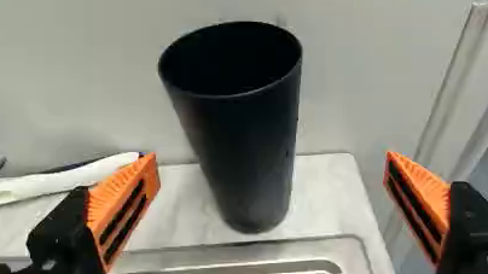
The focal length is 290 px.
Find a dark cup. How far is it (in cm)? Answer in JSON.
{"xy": [239, 133], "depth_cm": 16.5}
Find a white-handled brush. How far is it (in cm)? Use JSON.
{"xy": [5, 193], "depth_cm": 27.8}
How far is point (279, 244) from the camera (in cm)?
25.2
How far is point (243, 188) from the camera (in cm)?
20.4
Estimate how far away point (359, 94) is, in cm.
27.8
